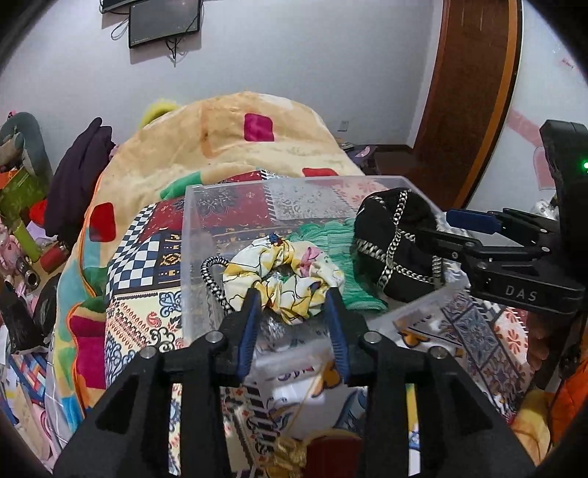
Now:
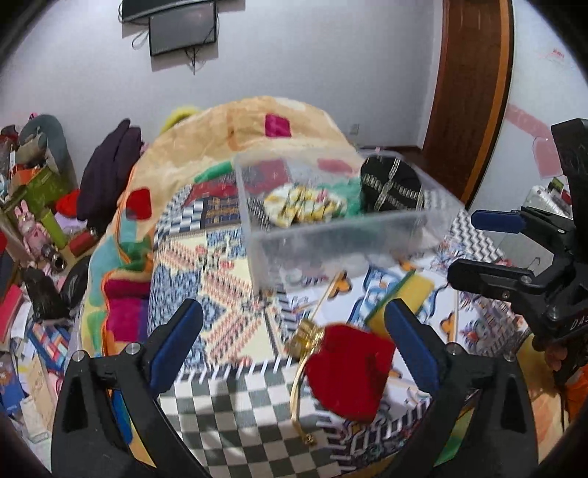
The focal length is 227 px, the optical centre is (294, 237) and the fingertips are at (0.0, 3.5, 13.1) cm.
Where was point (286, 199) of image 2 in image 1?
[256, 269]
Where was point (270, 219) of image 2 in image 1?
[232, 303]
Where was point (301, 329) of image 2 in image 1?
[279, 452]
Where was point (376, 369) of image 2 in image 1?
out of view
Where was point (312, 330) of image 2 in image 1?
[291, 452]
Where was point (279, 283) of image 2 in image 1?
[250, 379]
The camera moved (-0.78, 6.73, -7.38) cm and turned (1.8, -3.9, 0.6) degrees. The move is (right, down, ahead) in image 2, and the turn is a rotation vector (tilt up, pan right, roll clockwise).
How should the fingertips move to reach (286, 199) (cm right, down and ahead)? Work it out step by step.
Match in image 1: (256, 269)
Lens distortion: small
Corrected for the turn = (256, 269) rotated by (-1.8, 3.9, -0.6) degrees = (272, 276)
Parallax in y = 276 - 199 = 77 px
Pixels from centre = 276 - 237 = 39 px
Depth = (focal length · move down - pixels from centre · move ahead) / parallax = (227 · 6.73 - 39 · (-7.38)) / 77 = (1527.71 - (-287.82)) / 77 = 1815.53 / 77 = 23.6 cm
Right of the camera = (x - centre x) · depth / focal length = (286 - 294) · 23.6 / 227 = -0.8 cm
Down from the camera = (y - centre y) · depth / focal length = (199 - 237) · 23.6 / 227 = -4.0 cm
From the fingertips = (right, down, depth) - fingertips = (-0.8, -4.0, 23.6) - (0.0, 3.5, 13.1) = (-0.8, -7.5, 10.5) cm
Would the fingertips close on that exact spot? no
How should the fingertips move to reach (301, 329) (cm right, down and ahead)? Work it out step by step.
Match in image 1: (279, 452)
Lens distortion: too large to triangulate
Estimated depth ≈ 16.1 cm
Right of the camera ≈ 0.5 cm
Down from the camera ≈ 6.9 cm
From the fingertips = (right, down, depth) - fingertips = (0.5, 6.9, 16.1) - (0.0, 3.5, 13.1) = (0.5, 3.4, 3.0) cm
Would the fingertips close on that exact spot? no
